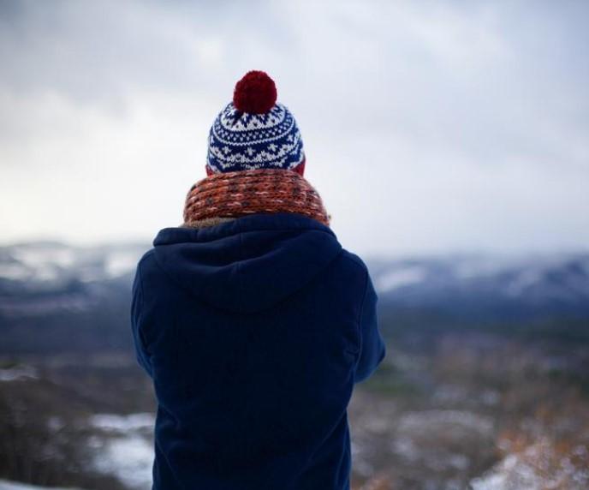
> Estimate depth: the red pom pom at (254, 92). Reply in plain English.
Somewhere near 4.3ft.
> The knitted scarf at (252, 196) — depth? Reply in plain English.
Close to 4.1ft.
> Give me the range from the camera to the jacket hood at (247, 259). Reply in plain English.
That's 3.9ft.
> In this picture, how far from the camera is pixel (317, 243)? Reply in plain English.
Depth: 3.9ft.
